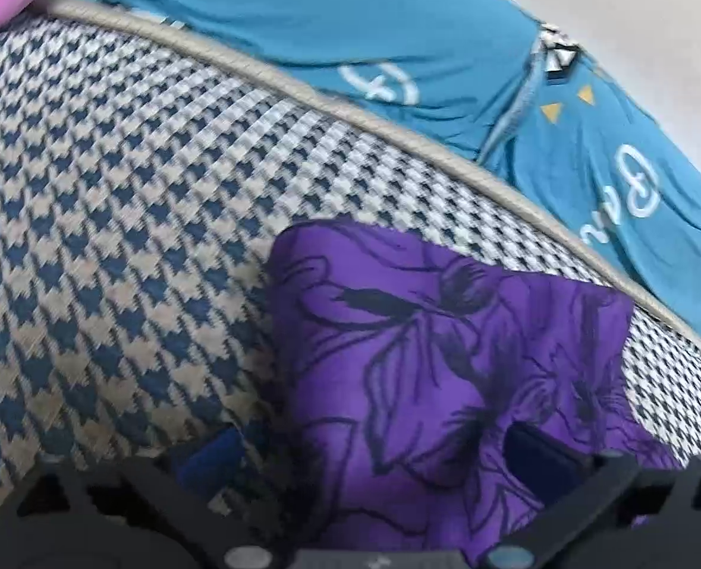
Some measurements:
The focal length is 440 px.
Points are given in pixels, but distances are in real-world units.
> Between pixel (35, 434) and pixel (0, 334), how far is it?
5.7 centimeters
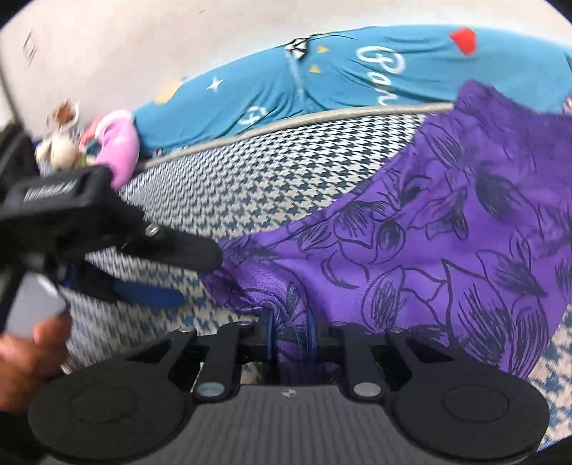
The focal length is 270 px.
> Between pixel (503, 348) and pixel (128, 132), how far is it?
80.7 centimeters
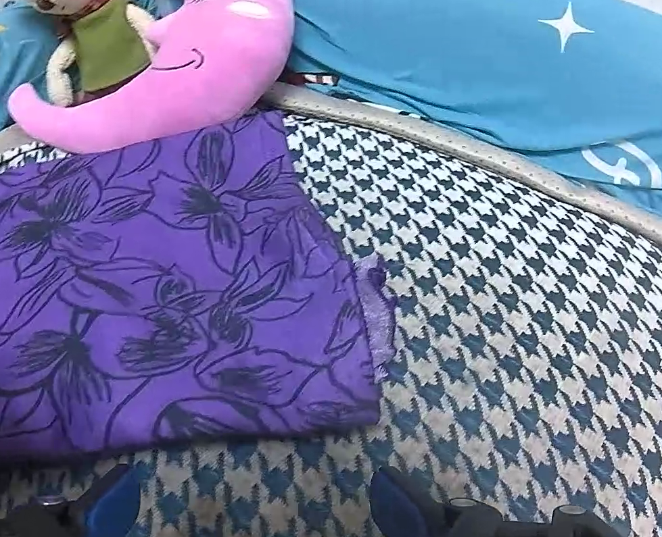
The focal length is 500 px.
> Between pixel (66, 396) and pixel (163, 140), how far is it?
21.6 centimeters
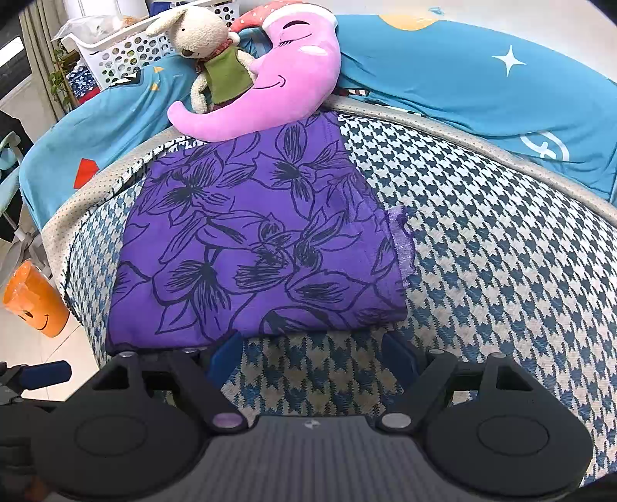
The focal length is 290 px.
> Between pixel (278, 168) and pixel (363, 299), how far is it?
17.0 centimeters
